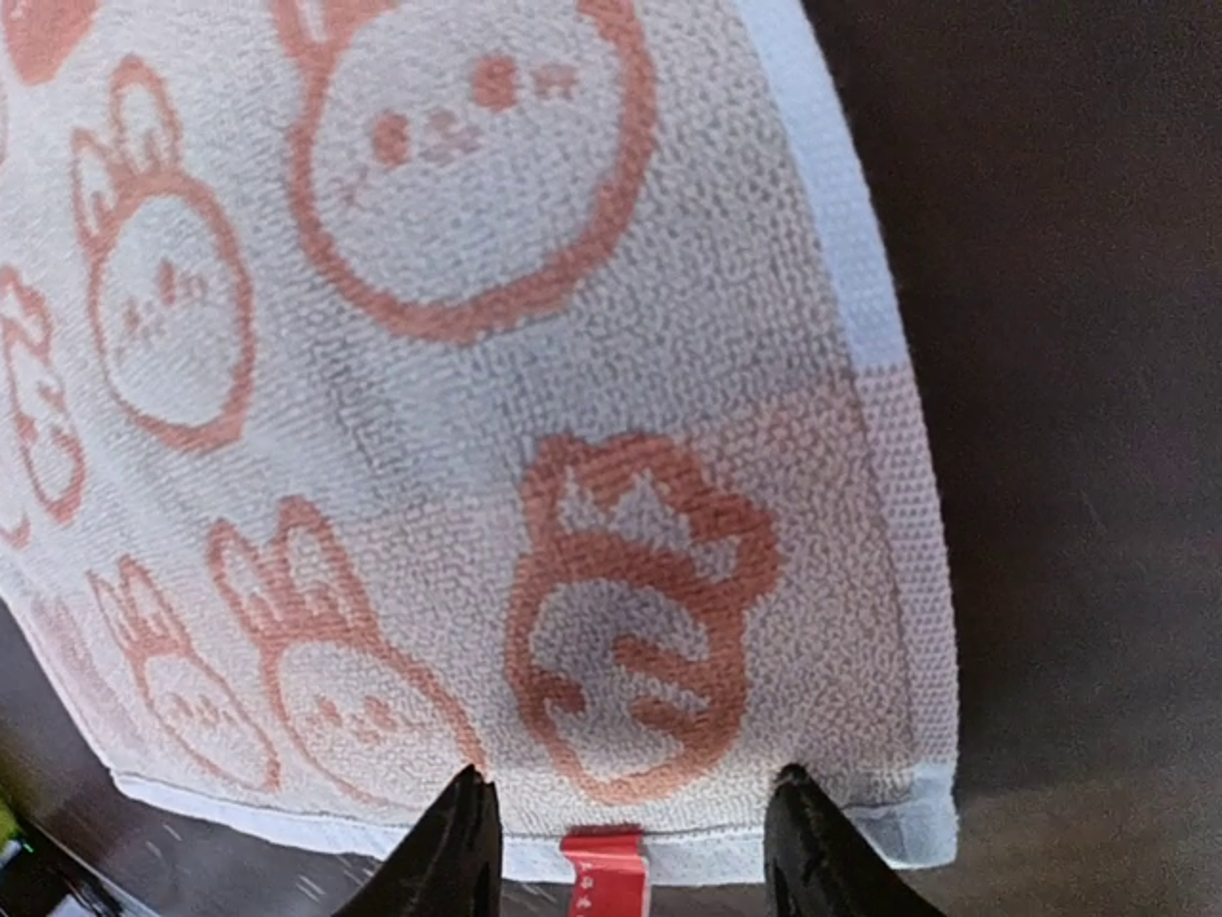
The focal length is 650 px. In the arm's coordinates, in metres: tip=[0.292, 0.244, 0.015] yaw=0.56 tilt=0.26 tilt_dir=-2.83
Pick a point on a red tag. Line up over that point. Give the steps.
Red tag: at (613, 874)
Where the gripper would land: (633, 795)
Error right in the picture ≈ -0.002 m
Error up in the picture ≈ -0.018 m
Picture right, in the arm's axes = (cos(yaw), sin(yaw)) = (cos(0.56), sin(0.56)) = (0.847, 0.531)
Picture up, in the arm's axes = (-sin(yaw), cos(yaw)) = (-0.531, 0.847)
Move = error right · picture right + error up · picture up = -0.002 · (0.847, 0.531) + (-0.018) · (-0.531, 0.847) = (0.008, -0.016) m
New position = tip + move = (0.292, 0.244) + (0.008, -0.016) = (0.300, 0.228) m
Distance to move = √(0.008² + (-0.016)²) = 0.018 m
Lined up to begin with (within 0.02 m)? 0.018 < 0.02, so yes
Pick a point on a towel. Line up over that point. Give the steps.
Towel: at (461, 409)
Where the gripper would land: (633, 795)
Error right in the picture ≈ -0.021 m
Error up in the picture ≈ 0.061 m
Picture right, in the arm's axes = (cos(yaw), sin(yaw)) = (cos(0.56), sin(0.56)) = (0.847, 0.531)
Picture up, in the arm's axes = (-sin(yaw), cos(yaw)) = (-0.531, 0.847)
Move = error right · picture right + error up · picture up = -0.021 · (0.847, 0.531) + 0.061 · (-0.531, 0.847) = (-0.050, 0.041) m
New position = tip + move = (0.292, 0.244) + (-0.050, 0.041) = (0.242, 0.285) m
Distance to move = √((-0.050)² + 0.041²) = 0.065 m
Lined up to begin with (within 0.02 m)? 0.065 ≥ 0.02, so no
